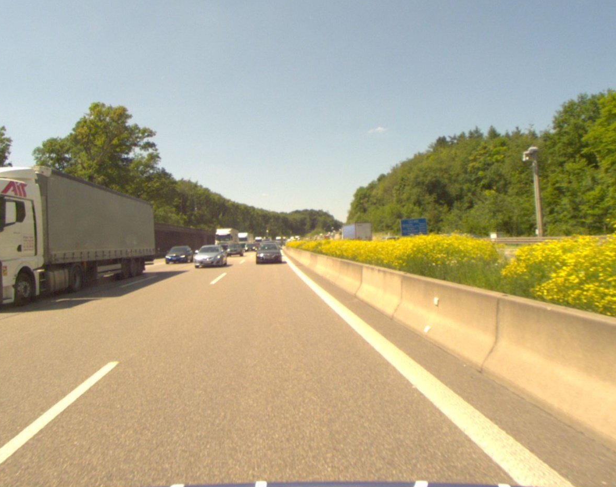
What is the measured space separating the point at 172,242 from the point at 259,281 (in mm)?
55645

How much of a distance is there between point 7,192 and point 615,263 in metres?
12.8

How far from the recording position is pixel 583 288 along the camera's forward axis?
4.61 meters

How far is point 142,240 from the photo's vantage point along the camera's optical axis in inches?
956

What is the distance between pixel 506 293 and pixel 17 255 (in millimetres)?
11741

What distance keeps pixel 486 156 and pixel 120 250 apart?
74.2m

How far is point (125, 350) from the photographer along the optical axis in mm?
7269

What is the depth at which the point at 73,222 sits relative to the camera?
50.6ft

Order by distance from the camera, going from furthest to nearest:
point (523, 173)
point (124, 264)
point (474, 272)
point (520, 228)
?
point (523, 173) > point (520, 228) > point (124, 264) > point (474, 272)

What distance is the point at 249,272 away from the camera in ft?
79.9

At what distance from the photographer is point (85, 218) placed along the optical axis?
54.8ft

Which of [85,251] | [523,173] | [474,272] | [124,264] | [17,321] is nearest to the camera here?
[474,272]

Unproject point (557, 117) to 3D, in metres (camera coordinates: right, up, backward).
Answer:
(30.16, 15.49, -62.06)

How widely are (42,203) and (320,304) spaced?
8831 mm

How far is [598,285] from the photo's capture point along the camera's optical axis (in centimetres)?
453

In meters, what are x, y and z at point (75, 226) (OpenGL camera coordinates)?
(-8.11, 0.58, -15.62)

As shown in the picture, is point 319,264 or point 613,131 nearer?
point 319,264

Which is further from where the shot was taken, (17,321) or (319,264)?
(319,264)

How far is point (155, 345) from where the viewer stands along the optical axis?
7.62 m

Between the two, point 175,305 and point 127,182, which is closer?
point 175,305

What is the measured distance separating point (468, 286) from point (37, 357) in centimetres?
670

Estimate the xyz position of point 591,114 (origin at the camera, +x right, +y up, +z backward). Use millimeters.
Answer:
(33768, 15597, -61549)

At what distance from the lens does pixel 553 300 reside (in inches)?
186
